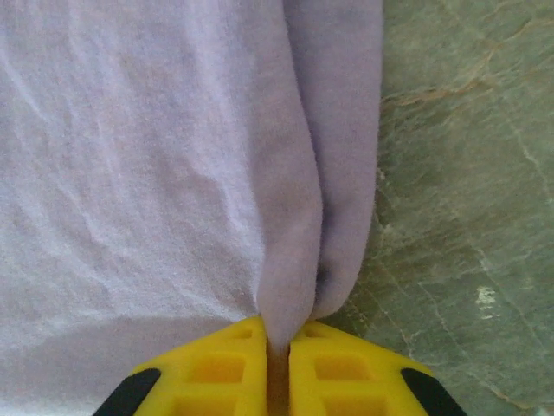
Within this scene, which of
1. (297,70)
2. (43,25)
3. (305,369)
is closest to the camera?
(305,369)

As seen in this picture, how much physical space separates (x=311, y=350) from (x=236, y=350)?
16mm

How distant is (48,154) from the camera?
0.403ft

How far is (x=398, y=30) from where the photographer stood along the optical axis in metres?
0.074

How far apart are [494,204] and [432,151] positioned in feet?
0.061

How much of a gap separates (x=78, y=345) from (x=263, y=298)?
3.53 inches

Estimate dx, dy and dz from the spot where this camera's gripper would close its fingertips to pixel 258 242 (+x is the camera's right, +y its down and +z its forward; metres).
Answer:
(-0.007, -0.024, 0.005)

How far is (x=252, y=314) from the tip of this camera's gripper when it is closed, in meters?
0.015

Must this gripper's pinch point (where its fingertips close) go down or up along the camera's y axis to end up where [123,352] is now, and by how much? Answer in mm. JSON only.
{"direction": "down", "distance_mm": 20}

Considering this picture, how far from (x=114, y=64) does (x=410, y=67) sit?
0.288ft

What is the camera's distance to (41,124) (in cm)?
12.1

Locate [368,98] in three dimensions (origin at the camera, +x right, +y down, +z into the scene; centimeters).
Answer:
(2.1, -2.6, 8.1)

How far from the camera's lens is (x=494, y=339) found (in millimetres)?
82

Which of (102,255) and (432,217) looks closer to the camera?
(432,217)

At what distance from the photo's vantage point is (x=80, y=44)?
10.8cm

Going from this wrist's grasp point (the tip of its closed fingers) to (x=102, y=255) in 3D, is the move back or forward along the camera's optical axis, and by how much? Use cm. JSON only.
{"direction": "forward", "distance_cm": 2.7}

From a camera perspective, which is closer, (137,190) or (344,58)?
(344,58)

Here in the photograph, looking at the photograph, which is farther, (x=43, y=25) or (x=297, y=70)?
(x=43, y=25)

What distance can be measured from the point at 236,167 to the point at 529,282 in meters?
0.077

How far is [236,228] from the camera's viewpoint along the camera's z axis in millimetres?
102

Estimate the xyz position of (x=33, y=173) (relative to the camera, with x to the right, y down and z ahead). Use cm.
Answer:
(-9.3, -1.2, 12.6)

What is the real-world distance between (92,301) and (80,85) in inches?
3.06

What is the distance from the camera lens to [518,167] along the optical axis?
73mm

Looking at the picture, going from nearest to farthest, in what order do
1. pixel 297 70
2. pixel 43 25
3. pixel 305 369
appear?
1. pixel 305 369
2. pixel 297 70
3. pixel 43 25

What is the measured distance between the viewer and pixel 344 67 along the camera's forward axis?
0.082 meters

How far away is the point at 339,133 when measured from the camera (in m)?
0.086

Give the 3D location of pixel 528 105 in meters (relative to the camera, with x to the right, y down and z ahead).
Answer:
(0.052, -0.021, 0.071)
